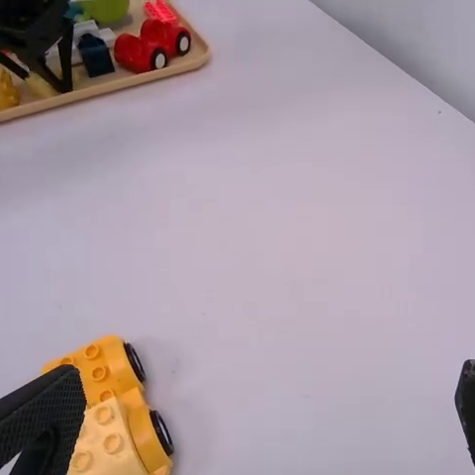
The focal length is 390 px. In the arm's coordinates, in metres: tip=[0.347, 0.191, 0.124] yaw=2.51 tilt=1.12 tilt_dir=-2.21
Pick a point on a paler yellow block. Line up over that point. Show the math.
Paler yellow block: at (103, 442)
Where the gripper would land: below the image
Error right in the image ~ -0.084 m
Error up in the image ~ 0.010 m
Image right, in the arm's axes = (cos(yaw), sin(yaw)) = (cos(2.51), sin(2.51)) = (-0.807, 0.590)
Image up, in the arm's axes = (-sin(yaw), cos(yaw)) = (-0.590, -0.807)
Move = error right * image right + error up * image up = -0.084 * (-0.807, 0.590) + 0.010 * (-0.590, -0.807) = (0.062, -0.058) m
Goal = tip + move = (0.347, 0.191) + (0.062, -0.058) = (0.409, 0.133) m
Distance to move = sqrt(0.062**2 + (-0.058)**2) = 0.085 m
Lined up before the move (within 0.02 m)? 0.085 >= 0.02, so no
